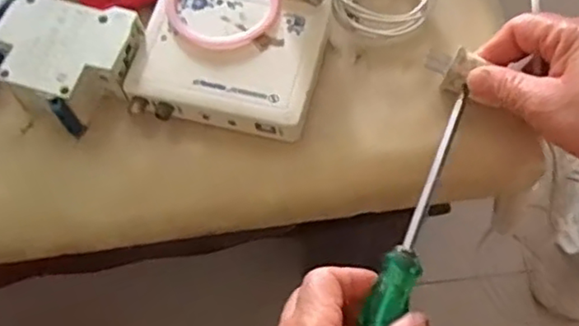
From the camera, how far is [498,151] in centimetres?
39.6

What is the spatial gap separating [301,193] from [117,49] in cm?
14.0

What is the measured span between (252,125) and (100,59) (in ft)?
0.314

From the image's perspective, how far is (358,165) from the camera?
398 millimetres

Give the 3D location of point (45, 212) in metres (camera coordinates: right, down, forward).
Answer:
(-0.144, 0.029, 0.390)

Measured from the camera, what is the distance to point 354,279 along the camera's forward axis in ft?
1.133

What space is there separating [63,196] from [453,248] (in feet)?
1.873

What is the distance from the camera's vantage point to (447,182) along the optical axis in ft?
1.312

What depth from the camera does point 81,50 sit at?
0.382 metres

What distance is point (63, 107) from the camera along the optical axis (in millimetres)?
375

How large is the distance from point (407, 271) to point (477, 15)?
0.189m

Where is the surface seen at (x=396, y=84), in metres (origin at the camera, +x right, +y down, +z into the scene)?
(0.069, -0.051, 0.410)

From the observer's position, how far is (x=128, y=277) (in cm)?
73.9

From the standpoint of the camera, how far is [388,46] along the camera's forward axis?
1.366ft

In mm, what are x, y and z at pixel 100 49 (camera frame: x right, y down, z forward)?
(-111, -66, 382)

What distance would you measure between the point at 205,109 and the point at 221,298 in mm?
448

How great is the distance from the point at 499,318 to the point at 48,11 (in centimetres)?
66.2

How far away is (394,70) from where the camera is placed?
41.3 cm
